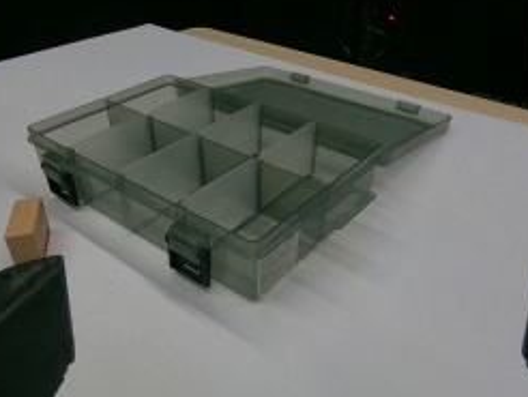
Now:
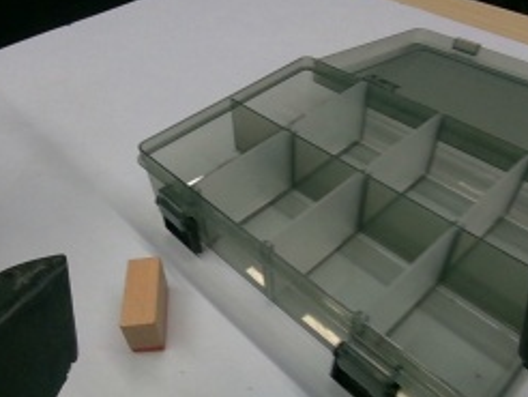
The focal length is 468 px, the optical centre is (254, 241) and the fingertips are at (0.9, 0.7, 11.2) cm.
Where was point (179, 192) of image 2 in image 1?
[58, 153]
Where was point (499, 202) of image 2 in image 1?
[302, 161]
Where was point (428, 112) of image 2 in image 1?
[250, 102]
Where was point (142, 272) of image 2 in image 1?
[25, 206]
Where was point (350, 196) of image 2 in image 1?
[190, 153]
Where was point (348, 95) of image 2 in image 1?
[194, 96]
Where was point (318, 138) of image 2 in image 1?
[168, 119]
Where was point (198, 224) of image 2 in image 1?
[74, 178]
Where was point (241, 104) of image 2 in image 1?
[117, 104]
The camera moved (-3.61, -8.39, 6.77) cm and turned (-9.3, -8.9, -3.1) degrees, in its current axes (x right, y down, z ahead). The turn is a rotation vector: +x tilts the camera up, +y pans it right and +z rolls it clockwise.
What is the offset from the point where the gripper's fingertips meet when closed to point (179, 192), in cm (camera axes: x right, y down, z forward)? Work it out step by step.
In image 1: (58, 153)
Lens distortion: small
Without the rotation = (58, 153) rotated by (9.3, 8.9, 3.1) degrees = (139, 69)
Parallax in y = 69 - 192 = -123 px
Pixels from centre = 69 - 241 = -172 px
Depth = (focal length · move down - pixels from centre · move ahead) / parallax = (468 · (-8.39) - (-172) · 6.77) / (-123) = (-3926.52 - (-1164.44)) / (-123) = -2762.08 / (-123) = 22.5 cm
Right of the camera = (x - centre x) · depth / focal length = (179 - 254) · 22.5 / 468 = -3.6 cm
Down from the camera = (y - centre y) · depth / focal length = (192 - 241) · 22.5 / 468 = -2.4 cm
From the fingertips = (right, down, depth) - fingertips = (-3.6, -2.4, 22.5) - (0.9, 0.7, 11.2) = (-4.5, -3.1, 11.3) cm
Between the fingers? no
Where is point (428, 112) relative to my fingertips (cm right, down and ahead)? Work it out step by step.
In image 1: (250, 102)
Lens distortion: small
Without the rotation = (250, 102) rotated by (9.3, 8.9, 3.1) degrees = (336, 14)
Parallax in y = 14 - 112 = -98 px
Pixels from centre = 14 - 241 = -227 px
Depth = (focal length · move down - pixels from centre · move ahead) / parallax = (468 · (-8.39) - (-227) · 6.77) / (-98) = (-3926.52 - (-1536.79)) / (-98) = -2389.73 / (-98) = 24.4 cm
Right of the camera = (x - centre x) · depth / focal length = (428 - 254) · 24.4 / 468 = 9.1 cm
Down from the camera = (y - centre y) · depth / focal length = (112 - 241) · 24.4 / 468 = -6.7 cm
From the fingertips = (right, down, depth) - fingertips = (9.1, -6.7, 24.4) - (0.9, 0.7, 11.2) = (8.2, -7.4, 13.2) cm
Between the fingers? no
